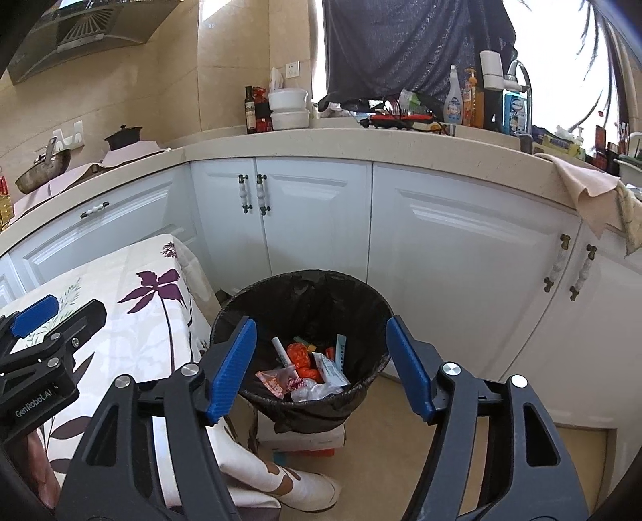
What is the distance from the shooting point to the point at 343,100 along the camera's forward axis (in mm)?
886

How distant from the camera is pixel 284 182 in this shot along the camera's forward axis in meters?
0.606

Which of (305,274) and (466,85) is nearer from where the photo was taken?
(305,274)

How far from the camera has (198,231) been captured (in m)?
0.964

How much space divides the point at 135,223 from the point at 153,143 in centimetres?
37.6

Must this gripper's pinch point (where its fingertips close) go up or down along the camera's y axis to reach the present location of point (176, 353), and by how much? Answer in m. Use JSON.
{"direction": "down", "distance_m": 0.062}

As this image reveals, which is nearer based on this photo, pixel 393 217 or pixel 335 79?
pixel 393 217

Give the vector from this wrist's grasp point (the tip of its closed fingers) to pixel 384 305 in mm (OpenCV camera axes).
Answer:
(95, 35, 237)

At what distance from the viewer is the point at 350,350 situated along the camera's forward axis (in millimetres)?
428

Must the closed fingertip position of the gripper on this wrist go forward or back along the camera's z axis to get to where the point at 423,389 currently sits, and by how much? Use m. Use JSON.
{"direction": "back", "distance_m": 0.061}

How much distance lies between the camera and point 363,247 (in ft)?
1.856

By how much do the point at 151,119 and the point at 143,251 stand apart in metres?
1.136

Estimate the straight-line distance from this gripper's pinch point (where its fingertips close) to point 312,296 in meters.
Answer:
0.339

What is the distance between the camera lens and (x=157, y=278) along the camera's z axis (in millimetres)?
329

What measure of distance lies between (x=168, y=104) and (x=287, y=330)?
1.288 m

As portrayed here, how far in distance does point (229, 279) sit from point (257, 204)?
471 millimetres

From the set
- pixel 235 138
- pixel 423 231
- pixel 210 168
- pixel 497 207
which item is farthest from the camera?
pixel 210 168

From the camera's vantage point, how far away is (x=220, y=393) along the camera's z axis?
0.069 m

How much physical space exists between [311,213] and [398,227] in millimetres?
220

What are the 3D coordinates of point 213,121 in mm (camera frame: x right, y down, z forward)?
(-480, -607, 896)

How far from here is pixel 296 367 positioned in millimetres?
397

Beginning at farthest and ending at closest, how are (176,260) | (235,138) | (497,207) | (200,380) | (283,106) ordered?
(283,106)
(235,138)
(176,260)
(497,207)
(200,380)

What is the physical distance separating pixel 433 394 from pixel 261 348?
1.295 ft

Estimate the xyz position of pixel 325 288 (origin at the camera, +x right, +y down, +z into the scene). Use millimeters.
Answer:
(6, 55, 460)

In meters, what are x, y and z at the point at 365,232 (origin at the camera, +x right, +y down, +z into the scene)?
(0.096, -0.058, 0.545)

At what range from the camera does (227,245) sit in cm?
90.7

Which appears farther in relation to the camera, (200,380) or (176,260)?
(176,260)
